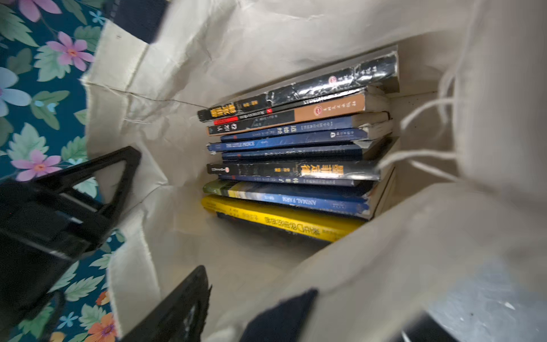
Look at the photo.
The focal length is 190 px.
[INFO] point <93, 42> depth from viewpoint: 46.8 cm
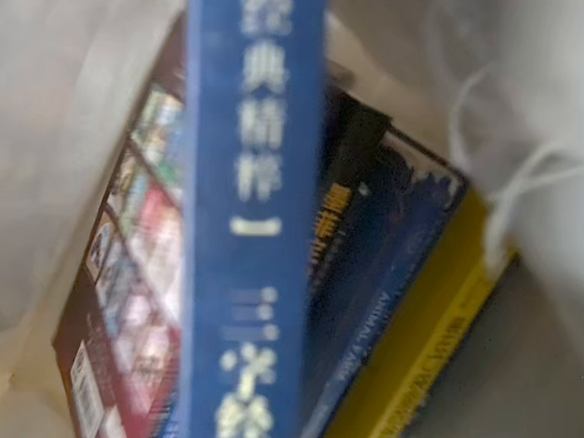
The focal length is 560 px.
[INFO] point <430, 377> depth from viewpoint: 20.6 cm
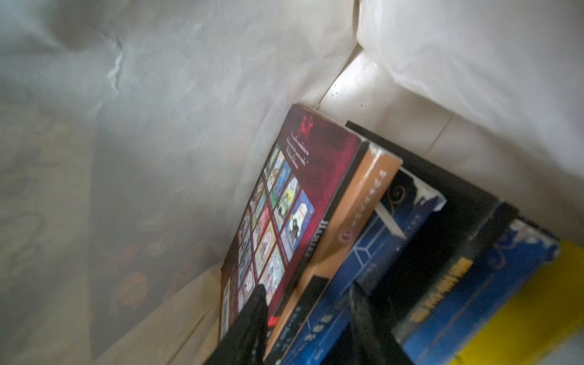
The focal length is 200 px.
[INFO] point <249, 336> depth from viewpoint: 7.4 cm
